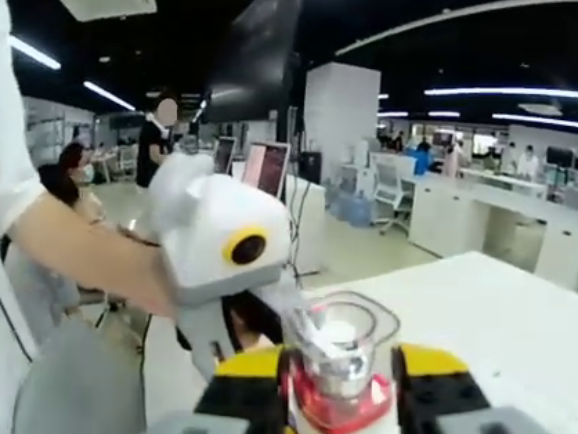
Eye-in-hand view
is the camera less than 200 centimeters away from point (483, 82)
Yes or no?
No
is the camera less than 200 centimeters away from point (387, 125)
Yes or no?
No
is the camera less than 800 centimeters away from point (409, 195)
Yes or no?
Yes
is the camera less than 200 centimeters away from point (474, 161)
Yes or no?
No
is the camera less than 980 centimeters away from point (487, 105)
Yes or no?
Yes
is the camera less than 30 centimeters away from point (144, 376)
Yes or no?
No
